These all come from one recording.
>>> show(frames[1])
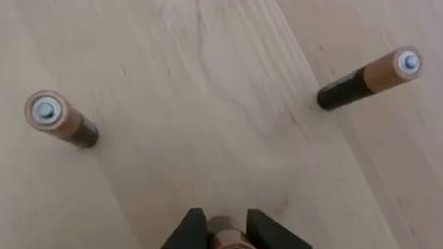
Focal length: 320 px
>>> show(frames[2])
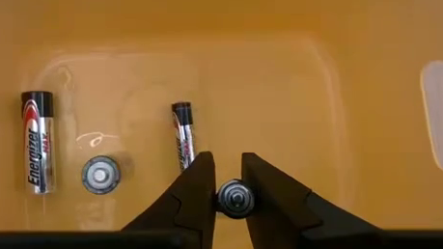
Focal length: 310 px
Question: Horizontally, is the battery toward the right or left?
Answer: left

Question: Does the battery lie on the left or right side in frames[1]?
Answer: right

